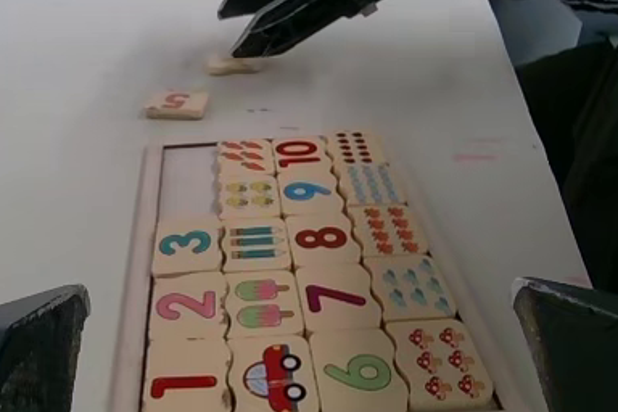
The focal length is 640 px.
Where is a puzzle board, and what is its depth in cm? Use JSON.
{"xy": [301, 319], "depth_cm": 23.2}
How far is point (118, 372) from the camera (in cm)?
21.8
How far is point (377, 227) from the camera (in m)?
0.27
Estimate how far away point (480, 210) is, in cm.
29.2
